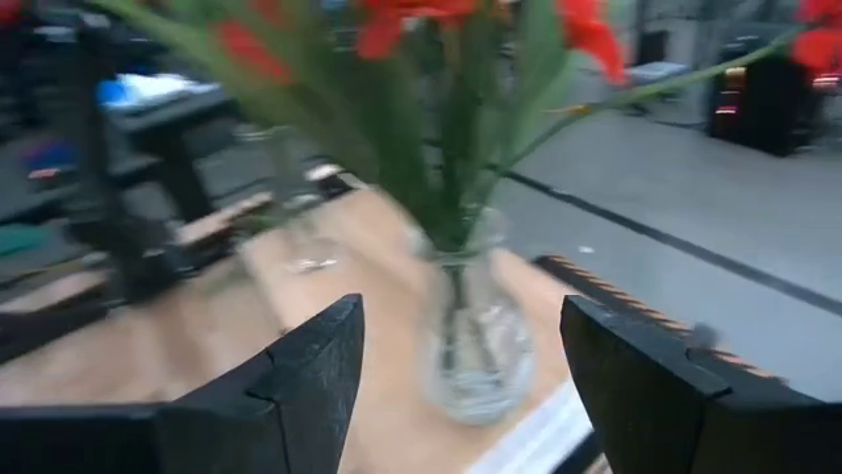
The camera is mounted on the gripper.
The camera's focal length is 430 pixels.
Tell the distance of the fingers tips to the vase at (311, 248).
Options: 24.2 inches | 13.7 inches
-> 13.7 inches
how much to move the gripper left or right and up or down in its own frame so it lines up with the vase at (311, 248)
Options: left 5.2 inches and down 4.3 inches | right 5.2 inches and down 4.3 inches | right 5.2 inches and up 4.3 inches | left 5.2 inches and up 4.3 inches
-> left 5.2 inches and down 4.3 inches
